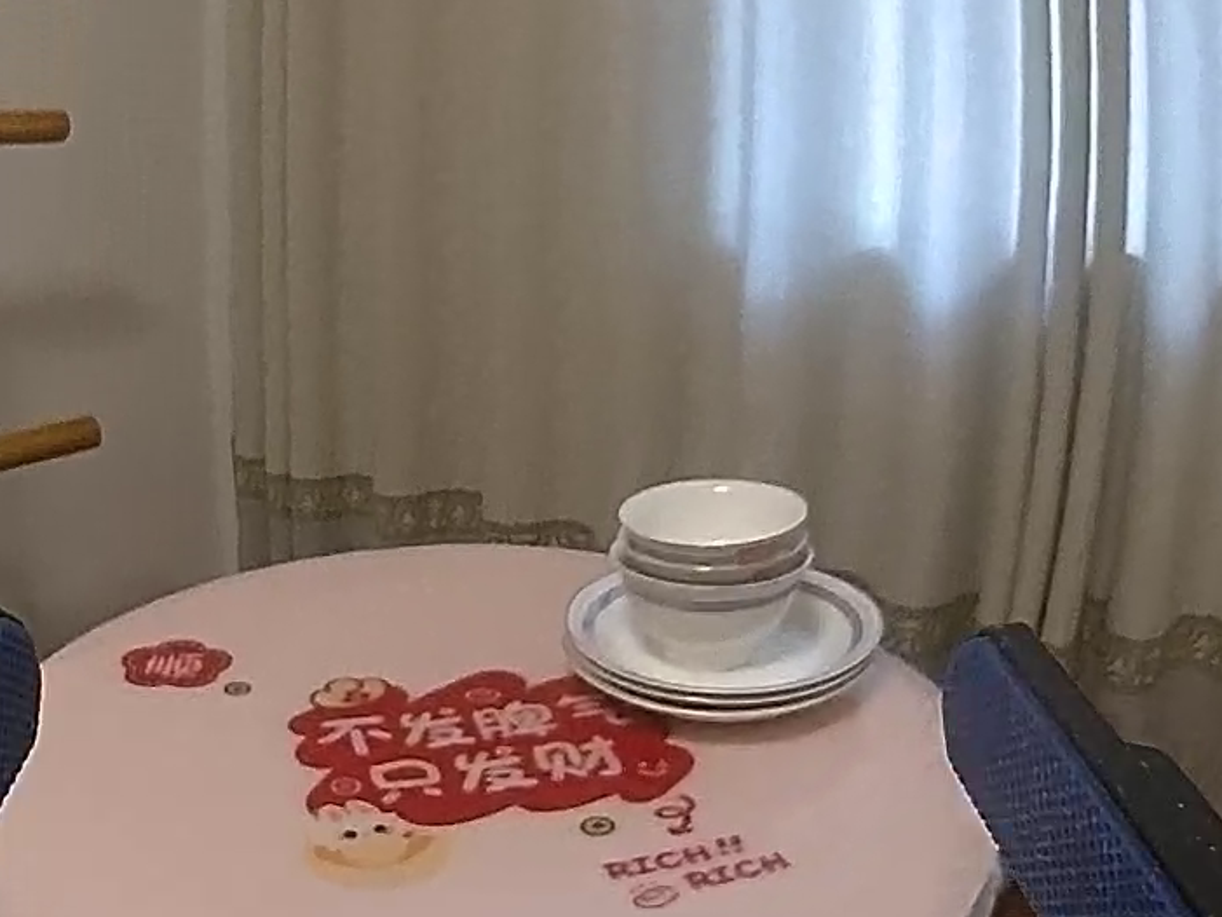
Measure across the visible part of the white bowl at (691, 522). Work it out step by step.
Actual span ≈ 11.5 cm
Edge pixels: (622, 530), (806, 521)
Span in the image = sqrt((806 - 622)^2 + (530 - 521)^2) = 184 px
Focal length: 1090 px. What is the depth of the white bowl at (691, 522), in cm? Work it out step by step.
Distance = focal length * actual span / span in the image = 1090 * 11.5 / 184 = 68.1 cm
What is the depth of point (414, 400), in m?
1.85
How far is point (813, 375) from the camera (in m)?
1.44
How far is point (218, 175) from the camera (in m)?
2.16
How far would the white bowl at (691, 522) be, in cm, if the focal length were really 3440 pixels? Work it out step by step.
Distance = focal length * actual span / span in the image = 3440 * 11.5 / 184 = 215.0 cm
